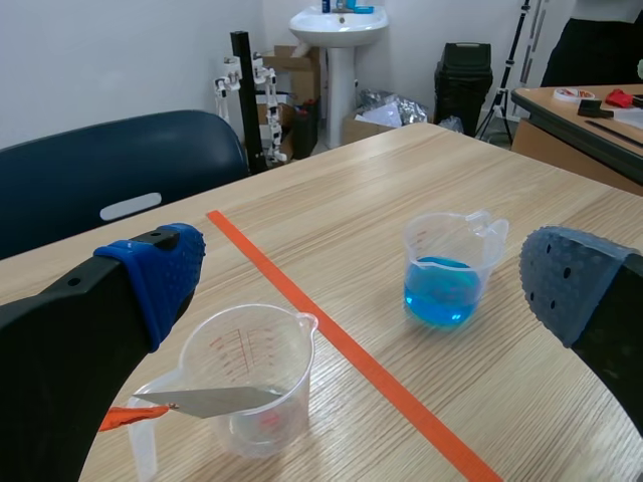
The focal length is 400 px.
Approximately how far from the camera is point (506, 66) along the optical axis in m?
2.306

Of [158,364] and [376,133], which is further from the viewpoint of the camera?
[376,133]

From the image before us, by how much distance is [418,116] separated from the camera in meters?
2.407

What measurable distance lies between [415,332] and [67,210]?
588 mm

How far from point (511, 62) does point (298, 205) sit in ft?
7.399

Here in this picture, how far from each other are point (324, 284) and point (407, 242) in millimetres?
119

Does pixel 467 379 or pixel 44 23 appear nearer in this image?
pixel 467 379

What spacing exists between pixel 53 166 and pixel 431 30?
7.911 ft

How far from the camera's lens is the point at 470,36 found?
2.371m

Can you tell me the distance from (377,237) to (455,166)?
0.882 feet

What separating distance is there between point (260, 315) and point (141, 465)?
0.429 ft

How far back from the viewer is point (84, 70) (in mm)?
1155

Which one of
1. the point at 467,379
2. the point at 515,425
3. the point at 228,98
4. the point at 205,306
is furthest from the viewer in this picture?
the point at 228,98

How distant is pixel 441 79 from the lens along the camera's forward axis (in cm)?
229.0

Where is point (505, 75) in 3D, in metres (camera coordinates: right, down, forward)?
(1.067, -1.019, 2.312)

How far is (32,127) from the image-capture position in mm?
1016

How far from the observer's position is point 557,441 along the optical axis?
0.304 m

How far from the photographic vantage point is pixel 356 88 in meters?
2.643

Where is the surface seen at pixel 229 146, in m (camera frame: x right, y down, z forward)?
(-0.181, -0.193, 0.747)

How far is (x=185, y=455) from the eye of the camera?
29.9 centimetres

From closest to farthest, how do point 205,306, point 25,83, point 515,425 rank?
point 515,425 < point 205,306 < point 25,83

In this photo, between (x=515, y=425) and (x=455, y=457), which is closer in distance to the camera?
(x=455, y=457)

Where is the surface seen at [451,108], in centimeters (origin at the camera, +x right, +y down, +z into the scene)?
(76.2, -84.0, 237.0)
